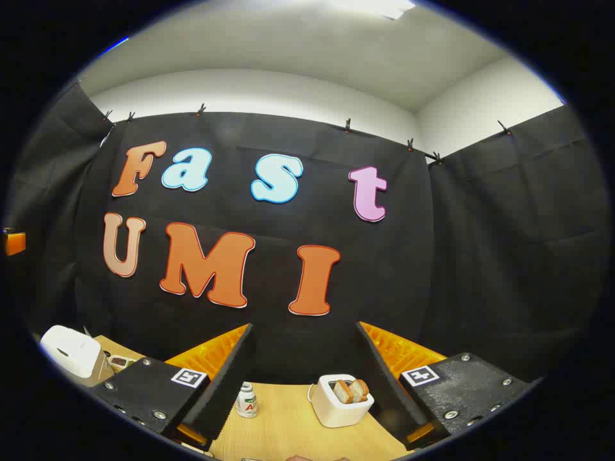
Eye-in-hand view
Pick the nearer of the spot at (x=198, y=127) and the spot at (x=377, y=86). That's the spot at (x=198, y=127).
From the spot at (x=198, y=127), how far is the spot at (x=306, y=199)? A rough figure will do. Looks like 28 inches.
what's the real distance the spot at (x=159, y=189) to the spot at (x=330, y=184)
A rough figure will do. I'd say 29 inches.
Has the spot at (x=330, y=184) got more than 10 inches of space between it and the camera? yes
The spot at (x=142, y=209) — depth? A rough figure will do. 27 inches from the camera.
